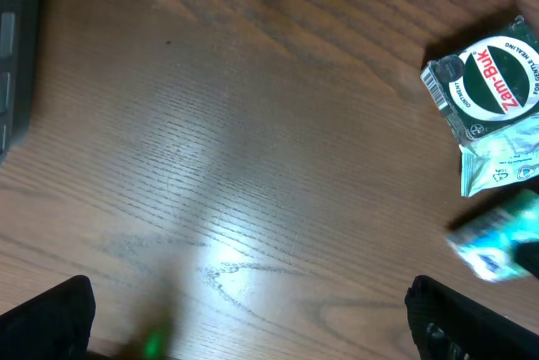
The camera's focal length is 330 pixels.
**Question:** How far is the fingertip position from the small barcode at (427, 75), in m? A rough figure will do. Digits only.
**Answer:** 0.22

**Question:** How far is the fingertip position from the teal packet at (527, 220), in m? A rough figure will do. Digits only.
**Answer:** 0.28

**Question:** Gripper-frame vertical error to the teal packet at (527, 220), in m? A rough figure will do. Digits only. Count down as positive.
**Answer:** 0.07

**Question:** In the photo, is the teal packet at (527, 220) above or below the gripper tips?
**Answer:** above

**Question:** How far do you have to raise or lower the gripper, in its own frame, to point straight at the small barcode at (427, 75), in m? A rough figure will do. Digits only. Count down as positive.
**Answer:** -0.04

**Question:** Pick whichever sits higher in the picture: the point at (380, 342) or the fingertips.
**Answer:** the fingertips

